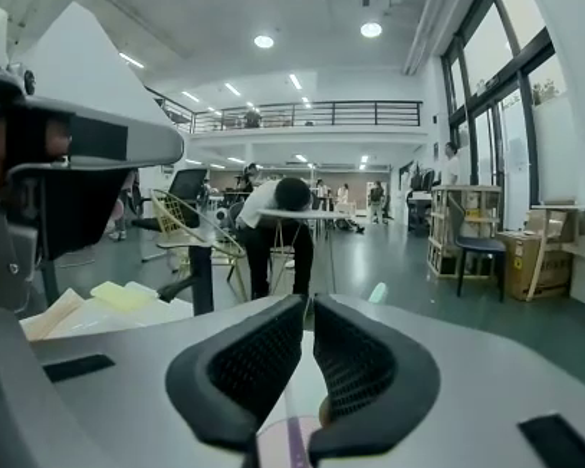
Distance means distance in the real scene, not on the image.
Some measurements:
Point <411, 73> from point <276, 38>, distance?
Answer: 3.84 m.
Point <328, 95> from point <375, 261>, distance?
Answer: 4.99 m.
Point <440, 79> from point <253, 52>, distance?
Answer: 5.12 m.
Which is at less depth: point <440, 79> or point <253, 52>?
Answer: Point <440, 79>.
What's farther from the viewpoint: point <498, 306> or point <328, 95>?
Answer: Point <328, 95>.
Which sits further from the lens, point <411, 73> or point <375, 261>?
Answer: Point <411, 73>.
Say the depth of point <276, 38>.
Answer: 4.26 m.
